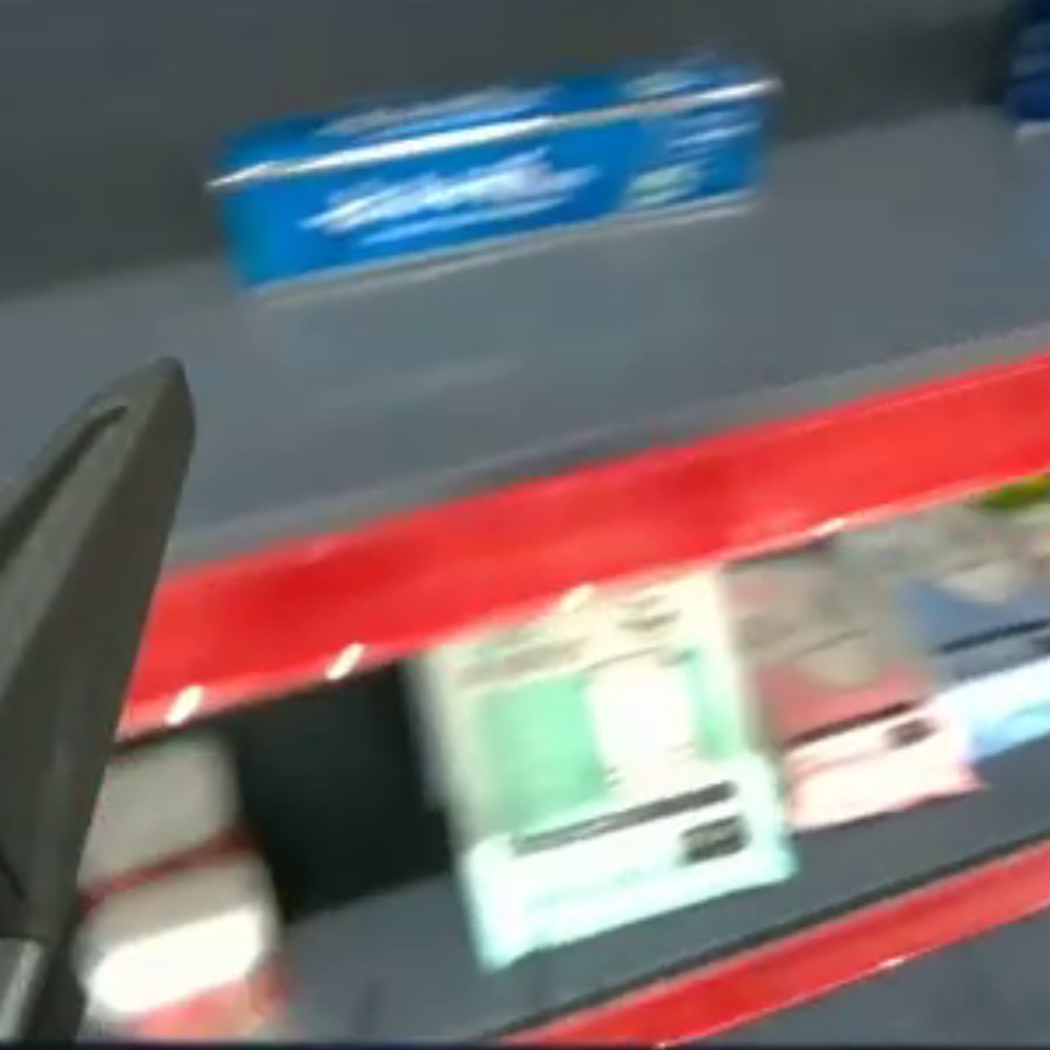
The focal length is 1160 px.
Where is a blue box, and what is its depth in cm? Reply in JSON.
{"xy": [386, 183], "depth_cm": 39.2}
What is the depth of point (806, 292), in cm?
39.3
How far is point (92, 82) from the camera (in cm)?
42.6
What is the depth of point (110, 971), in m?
0.565
